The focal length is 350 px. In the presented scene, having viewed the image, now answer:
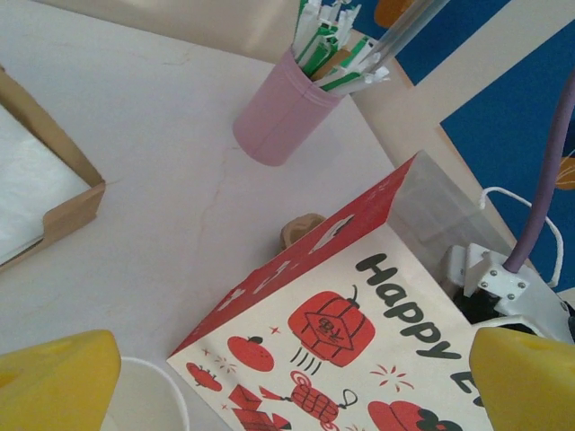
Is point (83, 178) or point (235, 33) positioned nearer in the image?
point (83, 178)

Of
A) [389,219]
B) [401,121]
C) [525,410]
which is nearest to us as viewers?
[525,410]

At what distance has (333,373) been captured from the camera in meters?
0.232

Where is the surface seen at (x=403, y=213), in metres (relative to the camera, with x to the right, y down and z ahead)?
(0.092, -0.001, 0.279)

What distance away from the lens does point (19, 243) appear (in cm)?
29.0

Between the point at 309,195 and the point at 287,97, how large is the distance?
174mm

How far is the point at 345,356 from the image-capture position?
0.720ft

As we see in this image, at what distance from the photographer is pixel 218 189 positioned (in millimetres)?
479

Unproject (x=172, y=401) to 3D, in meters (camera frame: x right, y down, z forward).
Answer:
(-0.072, 0.116, 0.218)

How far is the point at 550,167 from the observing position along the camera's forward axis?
18.4 cm

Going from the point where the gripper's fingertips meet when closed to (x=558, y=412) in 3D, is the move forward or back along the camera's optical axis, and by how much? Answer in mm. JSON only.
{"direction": "back", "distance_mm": 29}

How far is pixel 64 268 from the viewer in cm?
32.0

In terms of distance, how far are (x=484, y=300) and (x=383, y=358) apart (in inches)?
2.62

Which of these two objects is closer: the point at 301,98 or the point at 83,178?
the point at 83,178

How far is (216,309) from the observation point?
0.369 m

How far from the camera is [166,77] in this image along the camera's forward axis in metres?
0.531

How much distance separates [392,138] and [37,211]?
2.555ft

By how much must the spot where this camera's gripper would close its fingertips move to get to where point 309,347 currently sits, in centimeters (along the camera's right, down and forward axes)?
(1.3, 5.2, 13.7)

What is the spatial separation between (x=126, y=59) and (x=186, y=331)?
39.1 cm

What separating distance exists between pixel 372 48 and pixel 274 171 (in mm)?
229

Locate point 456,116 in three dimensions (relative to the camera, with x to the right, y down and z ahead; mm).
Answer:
(373, -218, 775)

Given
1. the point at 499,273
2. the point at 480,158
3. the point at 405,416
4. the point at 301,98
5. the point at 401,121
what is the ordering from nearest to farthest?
the point at 499,273 → the point at 405,416 → the point at 301,98 → the point at 480,158 → the point at 401,121

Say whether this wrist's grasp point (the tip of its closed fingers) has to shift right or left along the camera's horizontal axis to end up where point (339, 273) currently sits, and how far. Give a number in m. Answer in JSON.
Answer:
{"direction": "right", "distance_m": 0.026}

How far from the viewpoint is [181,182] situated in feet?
1.469

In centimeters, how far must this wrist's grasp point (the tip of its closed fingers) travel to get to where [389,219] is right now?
10.0

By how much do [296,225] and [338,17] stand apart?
29.1cm
